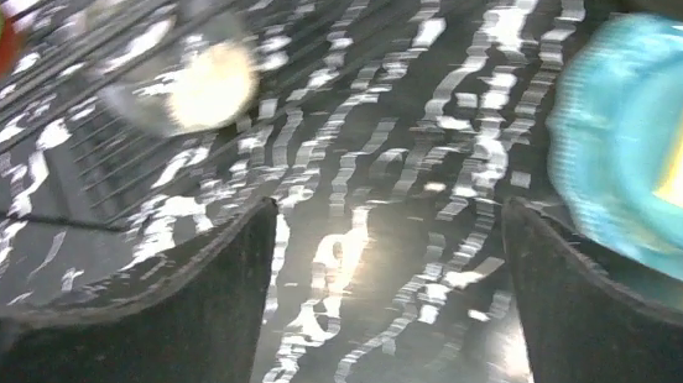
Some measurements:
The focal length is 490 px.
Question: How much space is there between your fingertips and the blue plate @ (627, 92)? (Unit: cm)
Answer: 24.3 cm

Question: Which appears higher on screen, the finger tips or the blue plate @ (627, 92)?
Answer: the blue plate @ (627, 92)

